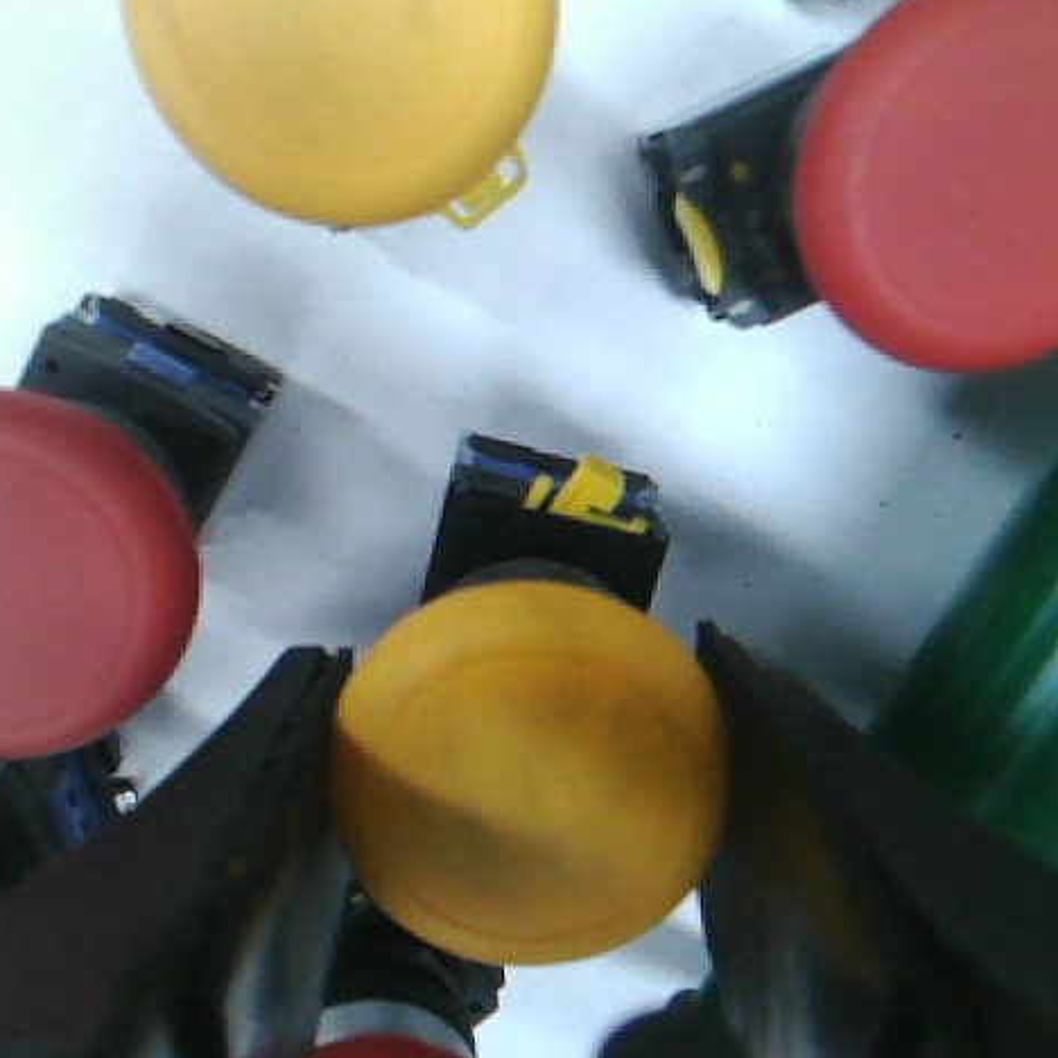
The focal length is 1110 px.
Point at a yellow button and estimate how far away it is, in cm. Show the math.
Pixel: (349, 98)
Edge pixels: (157, 100), (536, 100)
Span in the image = 536 − 157 = 379 px
Real span ≈ 3.4 cm
Depth = focal length × real span / span in the image = 1110 × 3.4 / 379 = 10.0 cm
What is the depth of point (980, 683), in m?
0.132
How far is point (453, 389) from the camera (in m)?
0.183
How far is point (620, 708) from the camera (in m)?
0.105
